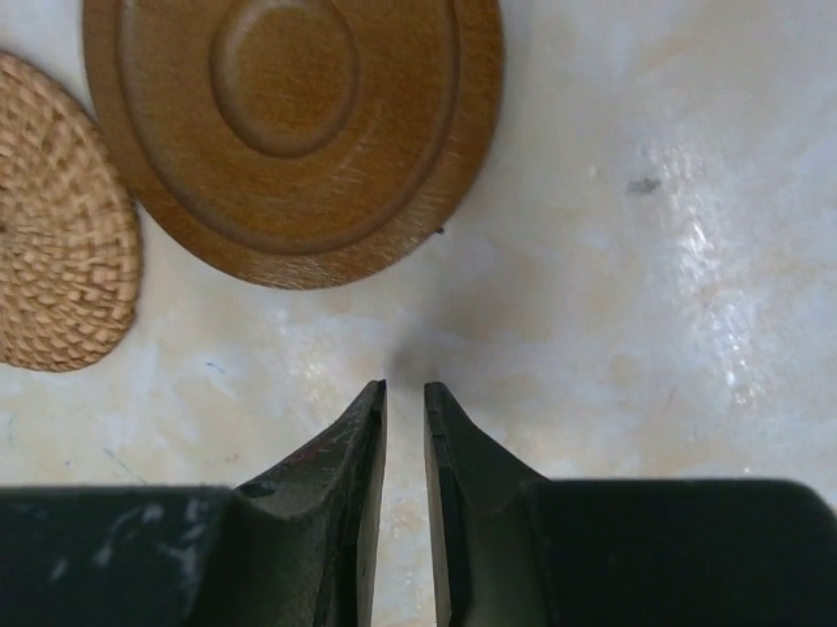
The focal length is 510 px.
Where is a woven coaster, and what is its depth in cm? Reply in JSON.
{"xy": [68, 218], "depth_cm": 15.9}
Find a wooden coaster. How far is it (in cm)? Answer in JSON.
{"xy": [301, 137], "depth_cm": 13.0}
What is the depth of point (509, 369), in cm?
14.4
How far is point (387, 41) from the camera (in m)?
0.116
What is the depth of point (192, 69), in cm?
13.0
